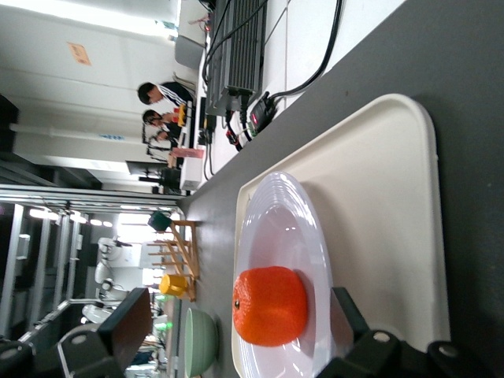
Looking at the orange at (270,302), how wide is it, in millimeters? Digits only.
64
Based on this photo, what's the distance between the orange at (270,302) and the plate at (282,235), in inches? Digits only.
3.9
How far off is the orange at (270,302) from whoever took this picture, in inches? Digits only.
9.7
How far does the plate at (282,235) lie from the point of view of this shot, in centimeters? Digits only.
33.4
